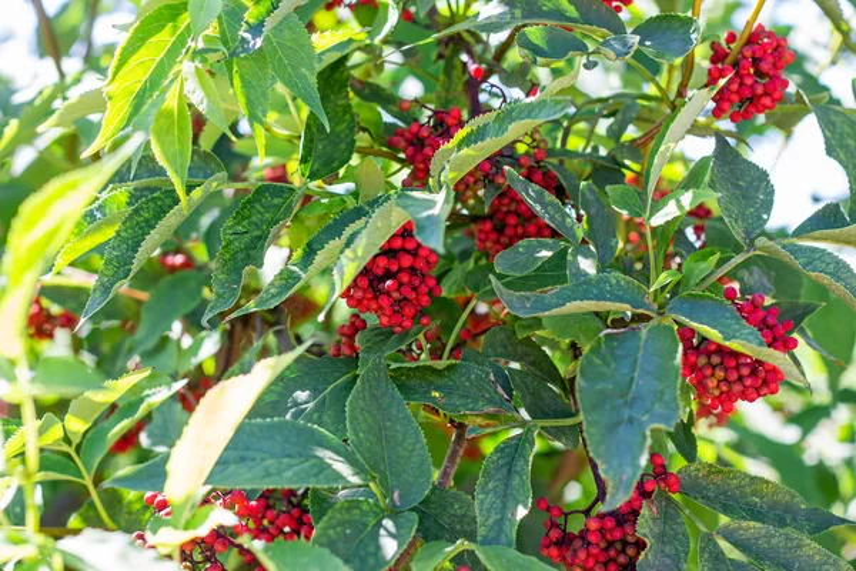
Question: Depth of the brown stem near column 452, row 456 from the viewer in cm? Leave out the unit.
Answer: 79

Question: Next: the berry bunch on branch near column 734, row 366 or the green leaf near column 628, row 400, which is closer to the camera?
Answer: green leaf

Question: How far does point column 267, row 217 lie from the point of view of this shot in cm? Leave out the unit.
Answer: 75

